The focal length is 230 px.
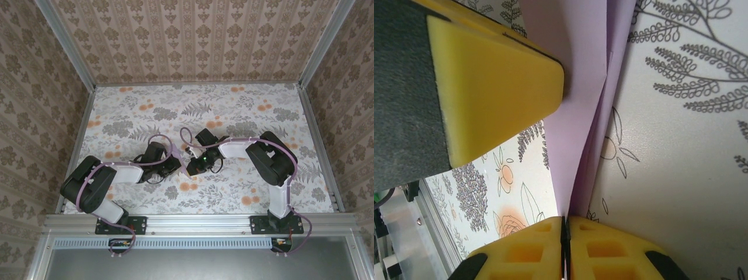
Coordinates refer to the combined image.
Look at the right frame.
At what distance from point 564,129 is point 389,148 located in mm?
52

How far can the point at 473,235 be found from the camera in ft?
0.589

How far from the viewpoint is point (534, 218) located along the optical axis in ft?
0.375

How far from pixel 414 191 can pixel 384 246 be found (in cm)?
57.6

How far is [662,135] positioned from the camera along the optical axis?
0.062 m

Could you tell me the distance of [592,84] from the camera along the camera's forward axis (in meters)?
0.071

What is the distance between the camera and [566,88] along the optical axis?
0.079 m

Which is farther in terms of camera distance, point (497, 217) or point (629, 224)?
point (497, 217)

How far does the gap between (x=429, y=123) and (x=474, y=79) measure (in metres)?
0.015

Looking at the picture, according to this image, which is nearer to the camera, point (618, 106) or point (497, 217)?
point (618, 106)

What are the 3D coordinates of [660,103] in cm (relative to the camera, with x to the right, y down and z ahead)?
(2.6, -1.0, 6.1)

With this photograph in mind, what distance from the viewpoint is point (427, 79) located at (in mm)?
49

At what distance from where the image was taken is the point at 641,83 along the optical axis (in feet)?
0.208

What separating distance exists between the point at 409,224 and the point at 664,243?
42.8cm

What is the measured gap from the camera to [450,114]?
0.173 ft

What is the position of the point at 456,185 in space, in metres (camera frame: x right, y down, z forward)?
(-0.087, 0.037, 0.186)
